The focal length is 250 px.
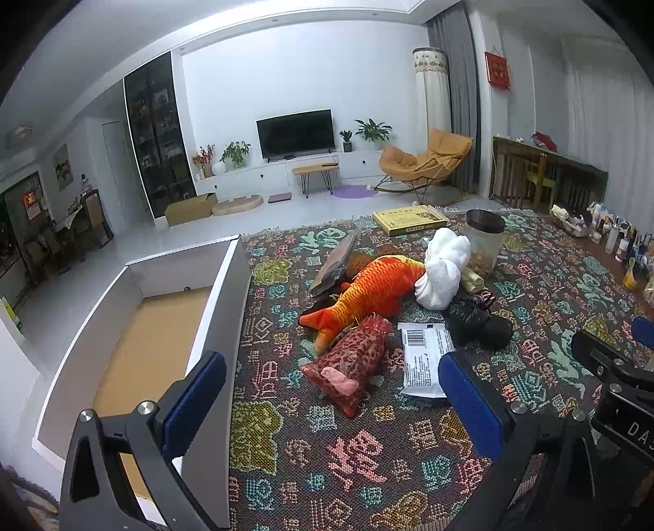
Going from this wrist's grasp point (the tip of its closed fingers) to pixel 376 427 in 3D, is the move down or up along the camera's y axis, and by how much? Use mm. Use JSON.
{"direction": "down", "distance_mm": 137}

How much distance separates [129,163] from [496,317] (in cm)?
471.4

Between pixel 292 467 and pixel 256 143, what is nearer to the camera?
pixel 292 467

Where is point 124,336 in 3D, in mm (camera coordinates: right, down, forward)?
(-446, 120, 402)

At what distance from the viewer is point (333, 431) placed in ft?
0.845

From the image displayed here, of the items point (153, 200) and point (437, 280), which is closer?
point (437, 280)

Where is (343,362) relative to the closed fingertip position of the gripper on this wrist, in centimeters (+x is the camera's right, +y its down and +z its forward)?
(1.6, 6.2, 15.8)

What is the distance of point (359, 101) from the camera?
94.00 inches

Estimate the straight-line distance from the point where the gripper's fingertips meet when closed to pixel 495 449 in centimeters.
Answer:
9.5

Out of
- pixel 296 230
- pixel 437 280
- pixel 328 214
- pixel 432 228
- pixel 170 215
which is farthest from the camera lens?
pixel 170 215

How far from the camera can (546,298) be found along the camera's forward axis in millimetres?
371

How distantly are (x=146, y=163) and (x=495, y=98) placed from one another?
4271mm

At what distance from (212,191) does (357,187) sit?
1.769 meters

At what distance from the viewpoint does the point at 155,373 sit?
1.084ft

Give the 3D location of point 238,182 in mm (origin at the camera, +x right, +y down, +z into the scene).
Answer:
(-1113, -1184, 2731)

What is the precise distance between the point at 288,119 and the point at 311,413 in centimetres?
302.3

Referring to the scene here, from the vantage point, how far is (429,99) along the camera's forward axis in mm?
2206

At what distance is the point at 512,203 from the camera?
2.038 metres

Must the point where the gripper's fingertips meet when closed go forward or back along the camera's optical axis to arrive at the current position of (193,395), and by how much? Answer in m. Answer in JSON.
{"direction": "back", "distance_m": 0.055}

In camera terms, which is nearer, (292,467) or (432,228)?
(292,467)

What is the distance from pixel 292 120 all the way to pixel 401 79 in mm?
1420

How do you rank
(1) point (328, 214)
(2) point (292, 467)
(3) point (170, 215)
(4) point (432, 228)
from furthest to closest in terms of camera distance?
(3) point (170, 215) > (1) point (328, 214) > (4) point (432, 228) > (2) point (292, 467)

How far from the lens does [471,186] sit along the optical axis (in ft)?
7.762

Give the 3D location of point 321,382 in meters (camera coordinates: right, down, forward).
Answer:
(-0.011, 0.120, 0.280)

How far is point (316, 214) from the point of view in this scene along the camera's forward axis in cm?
220.1

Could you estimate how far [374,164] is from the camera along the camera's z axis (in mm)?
2741

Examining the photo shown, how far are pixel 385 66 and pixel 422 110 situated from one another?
2.329 ft
